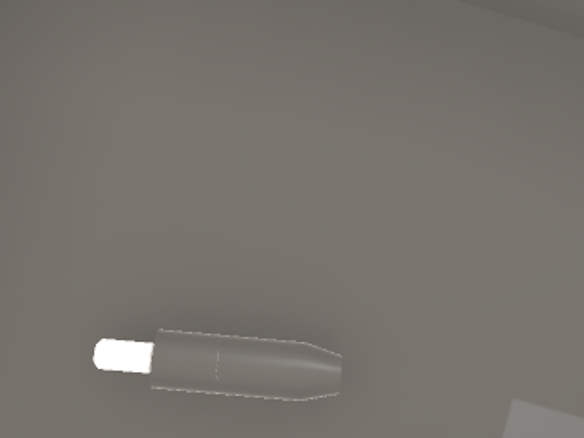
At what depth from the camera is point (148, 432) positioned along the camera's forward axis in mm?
196

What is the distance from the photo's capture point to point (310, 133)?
0.195 m

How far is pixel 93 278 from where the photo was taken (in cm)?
19.6

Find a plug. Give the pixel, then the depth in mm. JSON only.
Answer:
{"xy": [226, 364], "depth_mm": 185}

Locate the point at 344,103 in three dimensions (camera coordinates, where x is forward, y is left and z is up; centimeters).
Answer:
(19.5, -1.0, 2.3)

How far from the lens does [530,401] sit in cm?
19.3

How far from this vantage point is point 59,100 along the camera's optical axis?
0.645 feet

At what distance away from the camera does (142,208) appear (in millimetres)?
196

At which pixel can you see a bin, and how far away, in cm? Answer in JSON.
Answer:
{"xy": [361, 167], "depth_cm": 19.4}

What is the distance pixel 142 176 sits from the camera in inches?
7.71

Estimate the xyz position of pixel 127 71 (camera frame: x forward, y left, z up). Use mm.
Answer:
(196, 32, 29)

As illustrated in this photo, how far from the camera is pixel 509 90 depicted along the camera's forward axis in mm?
193
